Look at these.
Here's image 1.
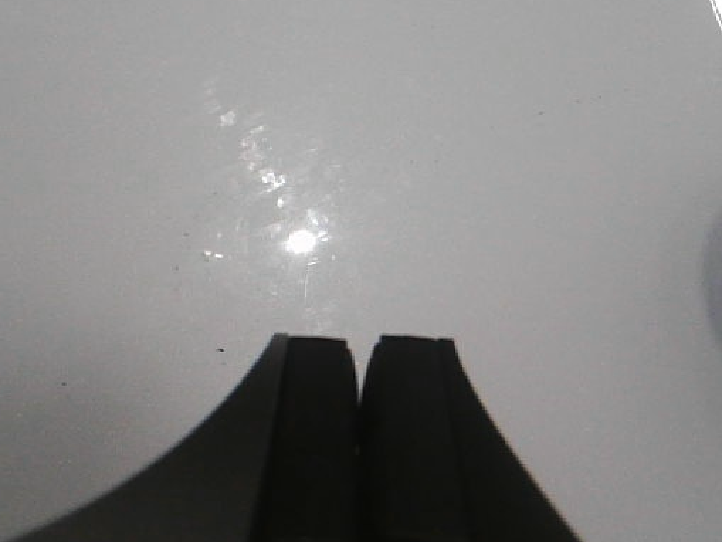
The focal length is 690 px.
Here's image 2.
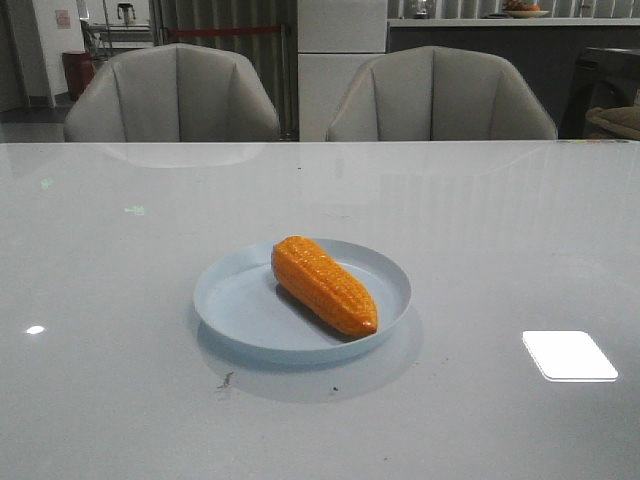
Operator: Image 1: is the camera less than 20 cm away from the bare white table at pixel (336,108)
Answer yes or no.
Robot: No.
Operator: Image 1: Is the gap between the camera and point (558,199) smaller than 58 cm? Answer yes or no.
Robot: Yes.
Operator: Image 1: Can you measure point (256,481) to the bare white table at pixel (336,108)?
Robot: Approximately 35.9 cm.
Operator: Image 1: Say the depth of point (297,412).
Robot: Approximately 9.3 cm.
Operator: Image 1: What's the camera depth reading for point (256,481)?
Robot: Approximately 7.7 cm.
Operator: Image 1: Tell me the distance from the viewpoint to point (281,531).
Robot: Approximately 7.3 cm.
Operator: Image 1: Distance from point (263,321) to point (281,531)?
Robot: Approximately 27.9 cm.
